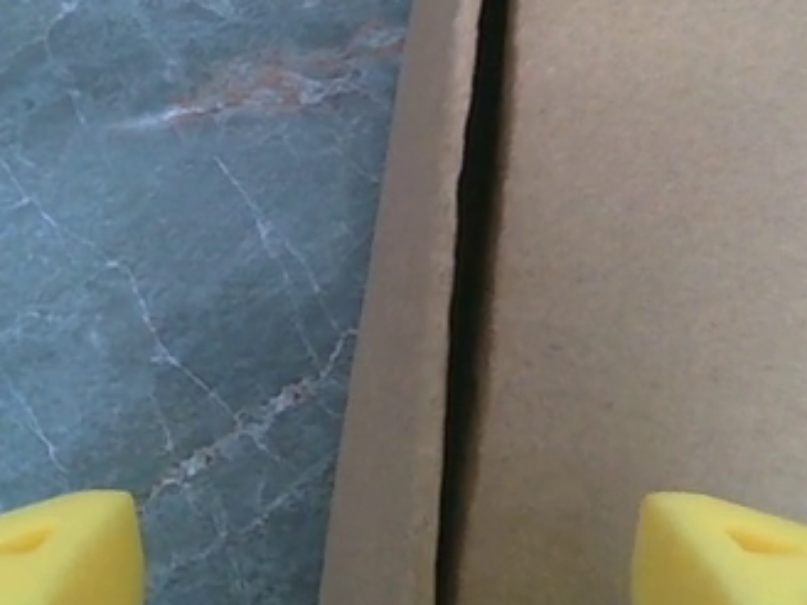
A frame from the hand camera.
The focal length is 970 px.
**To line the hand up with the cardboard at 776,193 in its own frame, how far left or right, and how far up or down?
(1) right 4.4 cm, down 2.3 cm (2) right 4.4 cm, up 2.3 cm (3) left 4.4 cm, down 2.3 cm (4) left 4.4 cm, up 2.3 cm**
(2)

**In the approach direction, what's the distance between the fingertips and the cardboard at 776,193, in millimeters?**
29 mm

